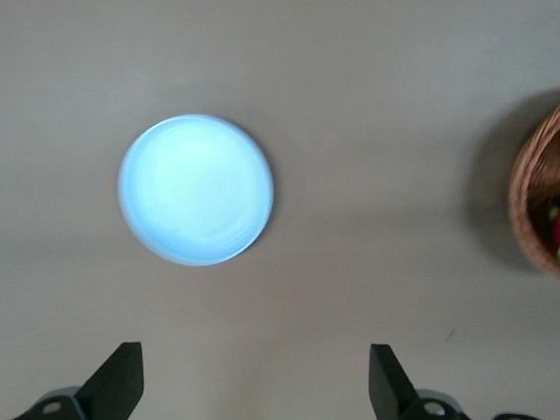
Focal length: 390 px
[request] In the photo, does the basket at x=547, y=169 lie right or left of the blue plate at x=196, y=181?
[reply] right
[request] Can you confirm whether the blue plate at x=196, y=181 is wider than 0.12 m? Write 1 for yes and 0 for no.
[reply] 1
